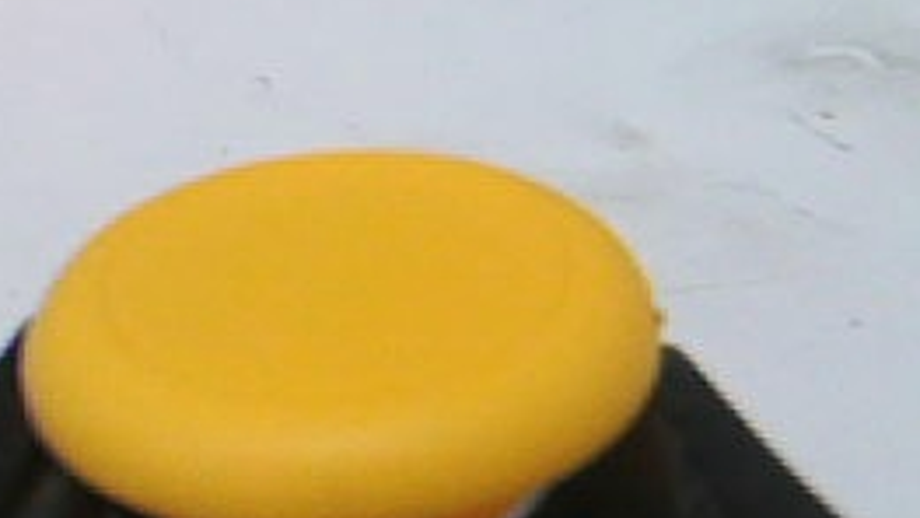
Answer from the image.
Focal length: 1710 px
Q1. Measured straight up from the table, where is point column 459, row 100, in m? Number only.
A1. 0.000

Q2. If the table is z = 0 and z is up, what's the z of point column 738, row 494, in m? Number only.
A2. 0.089

